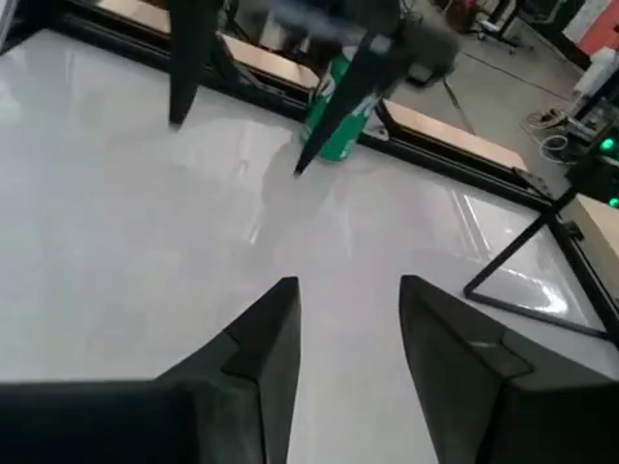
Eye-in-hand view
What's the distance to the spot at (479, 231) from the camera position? 538 mm from the camera.
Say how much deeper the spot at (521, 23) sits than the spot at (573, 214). The gap is 5150 mm.
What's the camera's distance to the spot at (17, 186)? That's 321 mm.
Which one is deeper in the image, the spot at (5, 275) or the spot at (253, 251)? My answer is the spot at (253, 251).
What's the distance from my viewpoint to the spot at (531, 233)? It's about 369 mm away.
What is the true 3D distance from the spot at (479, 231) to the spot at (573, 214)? About 205 mm, straight-line.
